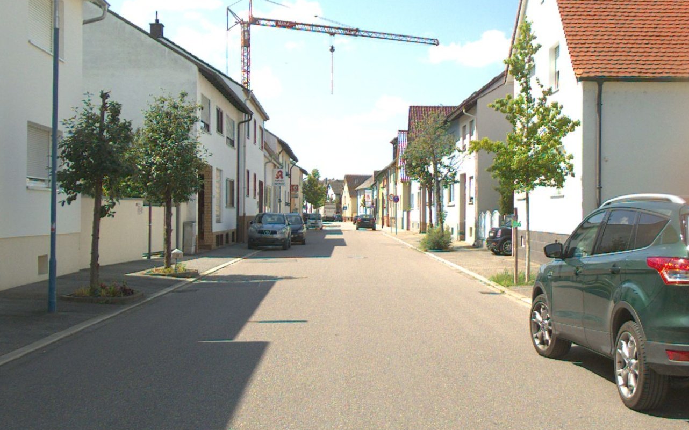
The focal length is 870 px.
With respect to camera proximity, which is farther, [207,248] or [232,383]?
[207,248]

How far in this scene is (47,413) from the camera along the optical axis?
691 cm

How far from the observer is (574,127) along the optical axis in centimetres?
1973

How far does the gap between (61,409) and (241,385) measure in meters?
1.59

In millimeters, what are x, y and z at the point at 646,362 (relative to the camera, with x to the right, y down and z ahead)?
(2350, 1093, 6744)

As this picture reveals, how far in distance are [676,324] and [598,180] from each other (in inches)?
616

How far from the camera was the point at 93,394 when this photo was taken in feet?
25.0

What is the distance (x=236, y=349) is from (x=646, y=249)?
487cm

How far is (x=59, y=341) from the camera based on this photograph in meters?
10.9

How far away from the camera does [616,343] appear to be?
7.62m

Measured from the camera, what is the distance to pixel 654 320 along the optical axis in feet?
21.8

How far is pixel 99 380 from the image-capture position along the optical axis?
8.37 m

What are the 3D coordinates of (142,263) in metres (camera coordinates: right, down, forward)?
(-5.79, 1.33, 24.97)

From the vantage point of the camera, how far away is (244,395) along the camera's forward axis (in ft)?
24.4

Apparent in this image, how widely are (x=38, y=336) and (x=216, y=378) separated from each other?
380cm

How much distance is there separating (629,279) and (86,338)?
22.6ft

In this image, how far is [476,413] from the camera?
22.3 ft

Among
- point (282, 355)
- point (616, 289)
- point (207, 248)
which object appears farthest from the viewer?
point (207, 248)

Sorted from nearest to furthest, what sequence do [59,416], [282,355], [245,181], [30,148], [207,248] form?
[59,416] < [282,355] < [30,148] < [207,248] < [245,181]

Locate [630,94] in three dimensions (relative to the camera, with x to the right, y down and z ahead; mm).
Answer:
(7159, -2866, 21610)

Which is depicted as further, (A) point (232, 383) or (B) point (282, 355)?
(B) point (282, 355)

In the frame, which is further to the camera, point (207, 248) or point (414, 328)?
point (207, 248)

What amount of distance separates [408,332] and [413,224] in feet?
213
